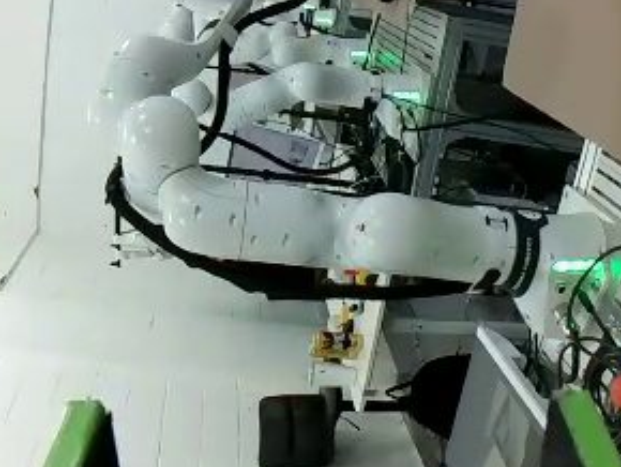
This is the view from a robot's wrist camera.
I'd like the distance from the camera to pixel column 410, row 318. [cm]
It's 243.1 centimeters away.
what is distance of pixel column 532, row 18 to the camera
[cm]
I'd say 111.9 centimeters.
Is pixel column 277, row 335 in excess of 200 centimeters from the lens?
Yes
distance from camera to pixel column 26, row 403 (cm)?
Somewhere near 376.8 centimeters.
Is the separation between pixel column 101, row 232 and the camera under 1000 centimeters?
Yes
